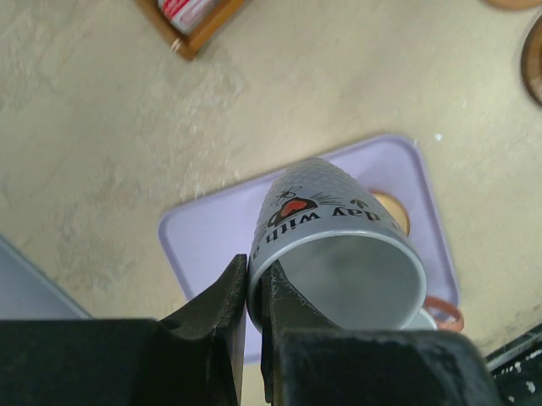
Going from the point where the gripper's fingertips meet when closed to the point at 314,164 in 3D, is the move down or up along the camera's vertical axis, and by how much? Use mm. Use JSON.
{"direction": "up", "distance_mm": 49}

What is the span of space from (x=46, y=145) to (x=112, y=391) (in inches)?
18.55

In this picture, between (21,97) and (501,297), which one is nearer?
(501,297)

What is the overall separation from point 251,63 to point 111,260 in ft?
1.00

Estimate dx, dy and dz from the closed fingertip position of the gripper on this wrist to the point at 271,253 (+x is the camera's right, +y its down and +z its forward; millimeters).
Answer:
(7, -8, -32)

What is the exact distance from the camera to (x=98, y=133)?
0.39 metres

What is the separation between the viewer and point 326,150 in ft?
1.14

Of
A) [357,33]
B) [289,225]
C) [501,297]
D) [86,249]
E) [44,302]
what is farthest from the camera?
[44,302]

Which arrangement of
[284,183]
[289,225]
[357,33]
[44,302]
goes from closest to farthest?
[289,225] → [284,183] → [357,33] → [44,302]

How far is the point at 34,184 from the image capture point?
42.3 centimetres

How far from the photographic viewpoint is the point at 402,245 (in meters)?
0.11

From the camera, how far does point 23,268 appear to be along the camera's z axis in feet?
1.61

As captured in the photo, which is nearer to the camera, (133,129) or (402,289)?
(402,289)

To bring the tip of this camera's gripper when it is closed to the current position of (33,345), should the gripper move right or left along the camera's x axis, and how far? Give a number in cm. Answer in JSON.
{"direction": "left", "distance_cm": 1.6}

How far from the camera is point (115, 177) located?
0.40 m

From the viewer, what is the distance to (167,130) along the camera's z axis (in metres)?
0.37

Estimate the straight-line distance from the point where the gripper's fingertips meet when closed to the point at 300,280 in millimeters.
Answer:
35

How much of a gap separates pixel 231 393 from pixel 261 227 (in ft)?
0.25

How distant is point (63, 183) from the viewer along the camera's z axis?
1.360 ft

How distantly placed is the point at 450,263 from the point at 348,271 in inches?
9.13

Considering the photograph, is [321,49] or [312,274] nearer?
[312,274]

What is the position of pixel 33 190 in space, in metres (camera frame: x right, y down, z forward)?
(-0.316, -0.020, 0.426)

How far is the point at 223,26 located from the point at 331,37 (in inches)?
4.31

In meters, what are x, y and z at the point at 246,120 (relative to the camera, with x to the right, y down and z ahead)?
(-0.030, -0.092, 0.353)

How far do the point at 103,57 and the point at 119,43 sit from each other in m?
0.03

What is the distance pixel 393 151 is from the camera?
33.2 centimetres

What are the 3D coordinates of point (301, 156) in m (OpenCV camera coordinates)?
(0.028, -0.052, 0.353)
